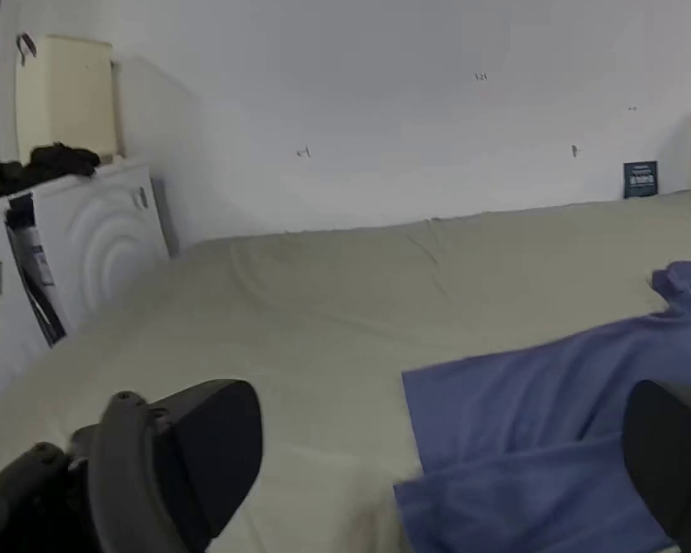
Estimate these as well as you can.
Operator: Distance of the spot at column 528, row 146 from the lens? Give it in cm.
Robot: ~107.5 cm
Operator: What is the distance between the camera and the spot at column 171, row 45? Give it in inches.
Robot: ~45.0 in
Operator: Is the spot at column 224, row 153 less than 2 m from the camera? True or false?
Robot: True
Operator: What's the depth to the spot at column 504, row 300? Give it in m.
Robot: ~0.590 m
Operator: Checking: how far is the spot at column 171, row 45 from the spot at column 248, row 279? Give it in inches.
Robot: ~40.7 in
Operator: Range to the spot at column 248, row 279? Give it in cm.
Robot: ~87.8 cm
